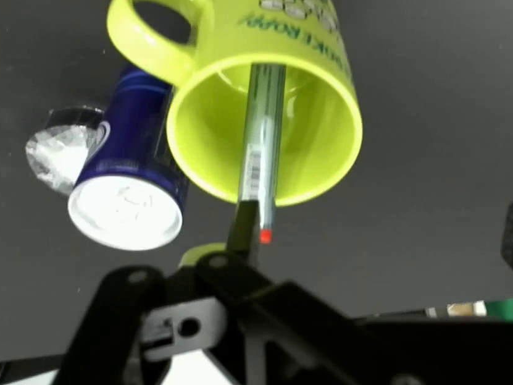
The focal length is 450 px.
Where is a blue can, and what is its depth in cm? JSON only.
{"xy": [126, 204], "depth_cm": 21.6}
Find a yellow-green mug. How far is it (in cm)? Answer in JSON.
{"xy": [263, 19], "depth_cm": 19.0}
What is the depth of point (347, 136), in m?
0.21
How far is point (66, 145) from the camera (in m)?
0.30
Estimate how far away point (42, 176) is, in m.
0.32
